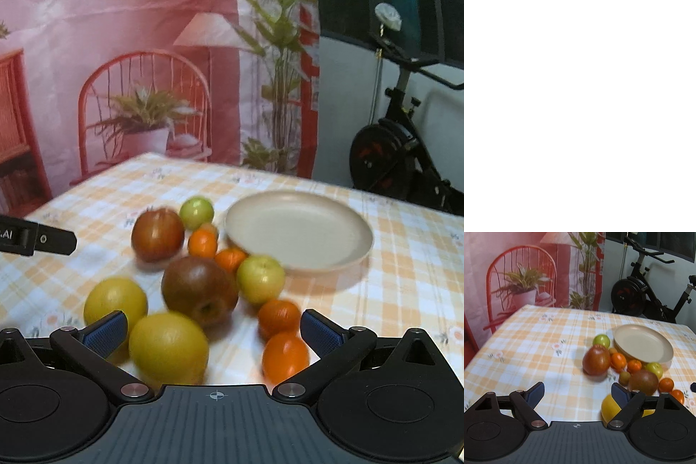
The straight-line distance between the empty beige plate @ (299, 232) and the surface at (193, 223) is fourteen centimetres.
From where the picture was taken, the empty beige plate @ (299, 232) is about thirty-five centimetres away.
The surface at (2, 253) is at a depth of thirty-one centimetres.
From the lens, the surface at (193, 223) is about thirty-four centimetres away.
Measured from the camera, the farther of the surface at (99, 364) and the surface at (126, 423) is the surface at (99, 364).
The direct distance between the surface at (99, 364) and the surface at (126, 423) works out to three centimetres.
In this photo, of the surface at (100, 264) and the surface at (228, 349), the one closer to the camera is the surface at (228, 349).
